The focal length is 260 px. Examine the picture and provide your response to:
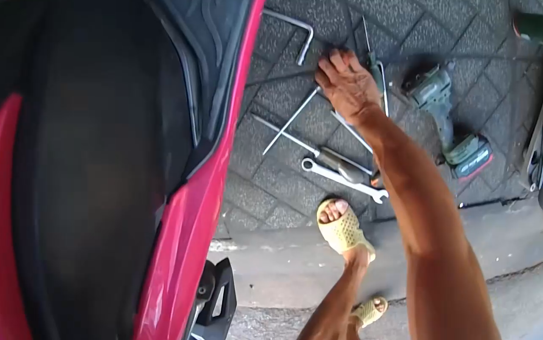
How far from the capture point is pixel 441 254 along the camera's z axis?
0.190m

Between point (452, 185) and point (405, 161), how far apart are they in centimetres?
41.2

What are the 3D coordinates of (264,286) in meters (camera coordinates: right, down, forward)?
(-0.033, 0.484, 1.022)

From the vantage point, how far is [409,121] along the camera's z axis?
1.679 feet

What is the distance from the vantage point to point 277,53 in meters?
0.504

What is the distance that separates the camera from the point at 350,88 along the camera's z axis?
0.416m

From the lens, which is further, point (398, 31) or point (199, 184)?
point (398, 31)

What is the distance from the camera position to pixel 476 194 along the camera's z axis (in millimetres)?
546

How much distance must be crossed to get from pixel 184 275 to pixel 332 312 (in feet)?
1.325

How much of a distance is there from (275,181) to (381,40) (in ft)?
1.350

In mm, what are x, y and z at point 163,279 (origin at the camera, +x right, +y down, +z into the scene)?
(-93, 92, 196)

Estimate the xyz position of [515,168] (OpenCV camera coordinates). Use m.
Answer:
(0.663, -0.013, 0.482)

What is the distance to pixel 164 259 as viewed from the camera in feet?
0.654

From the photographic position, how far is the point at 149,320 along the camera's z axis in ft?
0.600

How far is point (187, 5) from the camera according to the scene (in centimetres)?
20.4

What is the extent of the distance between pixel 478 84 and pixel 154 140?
628 millimetres

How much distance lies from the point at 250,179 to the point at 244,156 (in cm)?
6.5

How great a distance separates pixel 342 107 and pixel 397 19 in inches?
9.13

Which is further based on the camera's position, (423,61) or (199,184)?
(423,61)

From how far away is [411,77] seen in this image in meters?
0.467
